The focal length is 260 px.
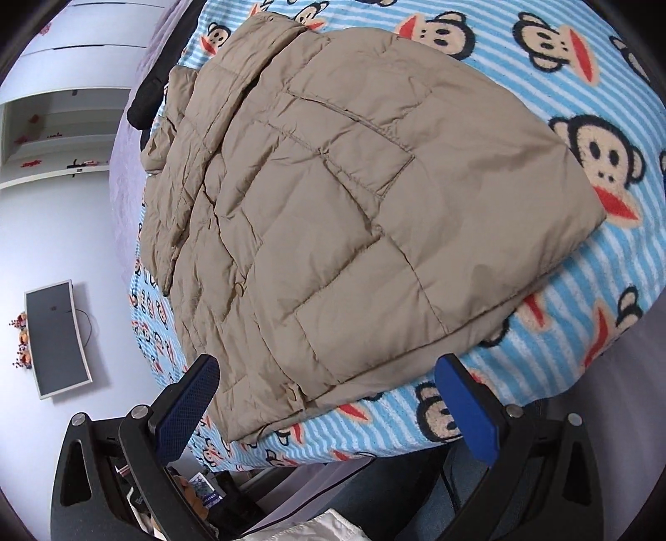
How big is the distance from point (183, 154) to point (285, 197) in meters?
0.26

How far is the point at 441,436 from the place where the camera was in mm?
163

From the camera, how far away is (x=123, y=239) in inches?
29.97

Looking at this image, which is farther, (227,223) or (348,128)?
(227,223)

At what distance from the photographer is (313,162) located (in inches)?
6.81

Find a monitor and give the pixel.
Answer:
(56, 337)

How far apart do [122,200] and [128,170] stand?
143mm

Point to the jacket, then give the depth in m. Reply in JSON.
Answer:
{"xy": [354, 199], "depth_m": 0.161}

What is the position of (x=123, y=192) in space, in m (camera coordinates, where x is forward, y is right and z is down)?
(0.696, -0.749, -0.342)

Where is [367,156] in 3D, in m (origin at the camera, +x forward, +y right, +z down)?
(0.149, 0.026, -0.081)

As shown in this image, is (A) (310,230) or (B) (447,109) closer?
(B) (447,109)

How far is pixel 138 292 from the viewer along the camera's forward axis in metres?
0.69

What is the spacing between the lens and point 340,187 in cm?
16.4

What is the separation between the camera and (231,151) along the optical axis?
9.76 inches

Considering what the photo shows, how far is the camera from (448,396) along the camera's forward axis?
0.301 feet

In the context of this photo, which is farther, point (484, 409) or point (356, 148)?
point (356, 148)

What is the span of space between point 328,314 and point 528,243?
5.26 inches

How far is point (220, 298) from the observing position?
0.29 m

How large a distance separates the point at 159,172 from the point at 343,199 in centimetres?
42.5

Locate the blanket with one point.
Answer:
(590, 291)
